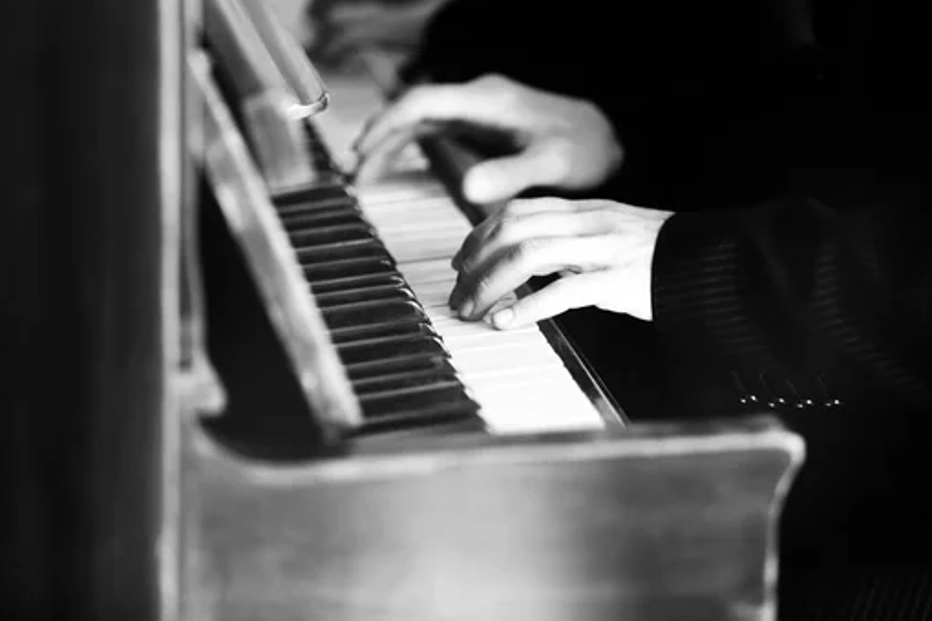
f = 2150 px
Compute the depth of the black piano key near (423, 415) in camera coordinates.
about 1.53 m

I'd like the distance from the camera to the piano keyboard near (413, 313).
about 1.71 m

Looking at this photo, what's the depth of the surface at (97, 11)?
about 1.28 m

